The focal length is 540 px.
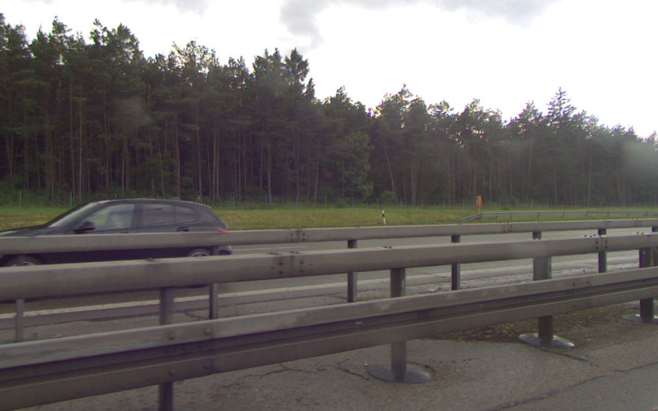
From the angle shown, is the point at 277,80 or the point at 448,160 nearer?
the point at 277,80

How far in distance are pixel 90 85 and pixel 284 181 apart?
23.3 metres

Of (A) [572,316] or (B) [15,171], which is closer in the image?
(A) [572,316]

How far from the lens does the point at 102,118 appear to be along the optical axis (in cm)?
4423

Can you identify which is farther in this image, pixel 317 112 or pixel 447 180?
pixel 447 180

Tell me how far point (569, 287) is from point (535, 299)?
2.02ft

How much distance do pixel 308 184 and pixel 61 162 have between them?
2624 centimetres

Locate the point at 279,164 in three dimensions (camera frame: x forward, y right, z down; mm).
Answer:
(64900, -5946, -4728)

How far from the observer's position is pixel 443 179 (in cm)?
7381

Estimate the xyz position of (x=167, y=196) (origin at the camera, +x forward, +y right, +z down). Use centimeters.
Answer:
(4627, -1416, -71)

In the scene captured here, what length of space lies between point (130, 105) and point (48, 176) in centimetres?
980

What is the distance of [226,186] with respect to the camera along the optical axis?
58128 millimetres

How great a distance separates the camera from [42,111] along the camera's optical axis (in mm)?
43499

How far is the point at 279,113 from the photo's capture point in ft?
179

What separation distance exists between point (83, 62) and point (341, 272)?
42.2 meters

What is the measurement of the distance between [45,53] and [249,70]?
63.7ft

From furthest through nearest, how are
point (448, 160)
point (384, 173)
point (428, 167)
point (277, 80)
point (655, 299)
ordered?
point (448, 160) → point (384, 173) → point (428, 167) → point (277, 80) → point (655, 299)

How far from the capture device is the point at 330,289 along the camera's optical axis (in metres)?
7.92

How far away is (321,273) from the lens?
400cm

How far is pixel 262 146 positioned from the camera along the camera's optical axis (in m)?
63.7

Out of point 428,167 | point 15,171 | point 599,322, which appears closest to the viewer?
point 599,322

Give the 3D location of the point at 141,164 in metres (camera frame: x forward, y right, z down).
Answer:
(46.61, -16.73, -3.53)

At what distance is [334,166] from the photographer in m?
60.8
